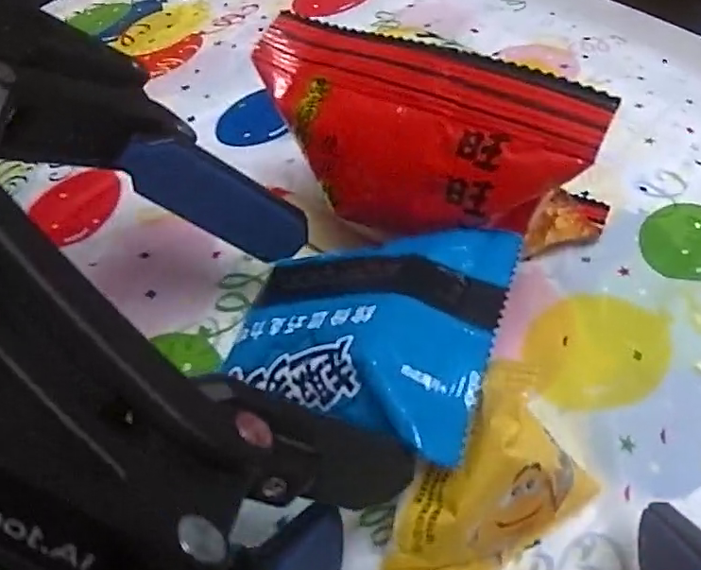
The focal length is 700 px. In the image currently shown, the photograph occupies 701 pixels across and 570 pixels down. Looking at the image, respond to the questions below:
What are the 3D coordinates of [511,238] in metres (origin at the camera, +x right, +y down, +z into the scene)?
(0.041, -0.012, 0.177)

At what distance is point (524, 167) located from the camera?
16.4cm

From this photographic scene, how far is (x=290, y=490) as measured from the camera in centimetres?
11.6

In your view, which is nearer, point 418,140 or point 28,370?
point 28,370

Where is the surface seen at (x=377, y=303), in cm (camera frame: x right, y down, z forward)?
(0.6, 0.4, 16.0)

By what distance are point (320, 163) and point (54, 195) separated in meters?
0.137

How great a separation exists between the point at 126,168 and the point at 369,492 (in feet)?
0.323

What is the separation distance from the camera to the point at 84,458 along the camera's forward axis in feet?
0.253

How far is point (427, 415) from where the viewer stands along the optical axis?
14.2cm

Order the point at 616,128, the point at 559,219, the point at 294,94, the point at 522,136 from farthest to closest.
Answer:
the point at 616,128
the point at 559,219
the point at 294,94
the point at 522,136

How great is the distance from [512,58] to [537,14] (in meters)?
0.050

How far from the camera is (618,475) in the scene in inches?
6.87

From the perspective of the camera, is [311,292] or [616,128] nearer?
[311,292]

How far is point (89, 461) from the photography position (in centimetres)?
7.7

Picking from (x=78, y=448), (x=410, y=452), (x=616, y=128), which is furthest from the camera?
(x=616, y=128)

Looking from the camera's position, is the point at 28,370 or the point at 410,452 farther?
the point at 410,452

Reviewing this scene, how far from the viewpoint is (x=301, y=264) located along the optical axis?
18.6 centimetres

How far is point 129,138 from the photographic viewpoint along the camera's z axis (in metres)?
0.164

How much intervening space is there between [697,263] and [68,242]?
0.748 ft

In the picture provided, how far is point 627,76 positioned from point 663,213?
3.69 inches

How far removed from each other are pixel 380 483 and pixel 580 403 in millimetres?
79

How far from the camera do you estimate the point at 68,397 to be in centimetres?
8.2

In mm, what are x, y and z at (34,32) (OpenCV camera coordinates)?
(-79, -61, 151)
